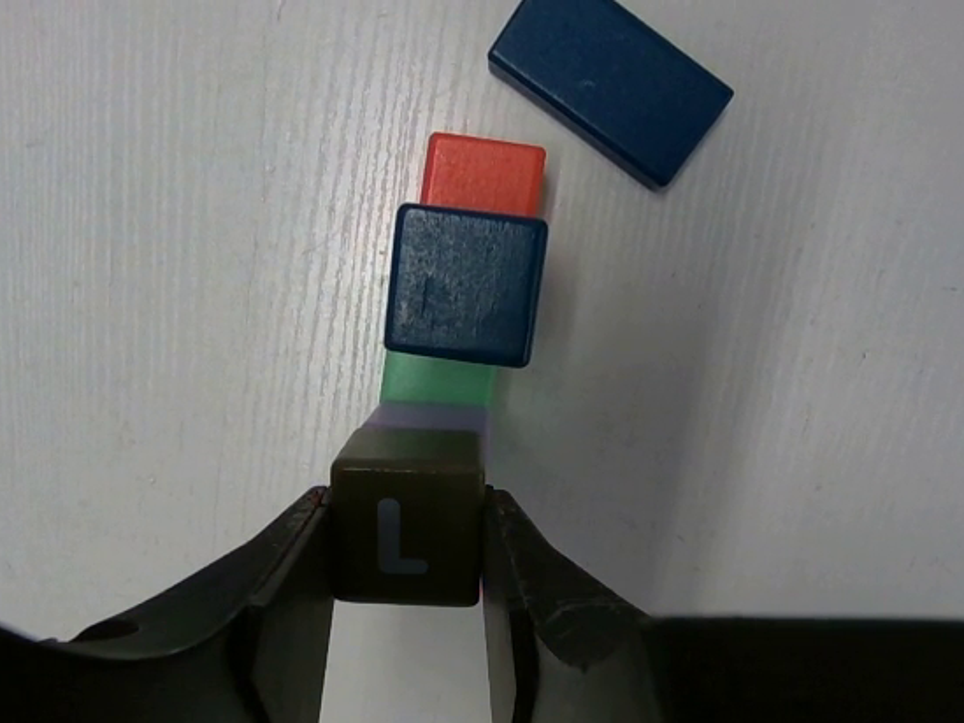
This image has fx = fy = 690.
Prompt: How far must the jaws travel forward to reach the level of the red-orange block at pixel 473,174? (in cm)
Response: The red-orange block at pixel 473,174: 7.8 cm.

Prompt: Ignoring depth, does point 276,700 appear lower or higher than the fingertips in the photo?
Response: In the photo, point 276,700 appears lower than the fingertips.

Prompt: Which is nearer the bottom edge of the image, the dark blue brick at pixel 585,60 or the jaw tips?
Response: The jaw tips are nearer the bottom of the image than the dark blue brick at pixel 585,60.

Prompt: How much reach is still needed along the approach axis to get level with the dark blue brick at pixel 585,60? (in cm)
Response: 10.8 cm in the pointing direction.

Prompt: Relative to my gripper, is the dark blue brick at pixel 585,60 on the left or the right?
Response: Looks like right.

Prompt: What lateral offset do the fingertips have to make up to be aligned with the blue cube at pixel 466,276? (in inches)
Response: Roughly 0.4 in to the right for the blue cube at pixel 466,276.

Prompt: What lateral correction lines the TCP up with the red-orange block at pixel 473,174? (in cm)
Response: From here, 1.5 cm to the right.

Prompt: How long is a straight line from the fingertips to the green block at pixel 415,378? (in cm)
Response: About 4.3 cm.

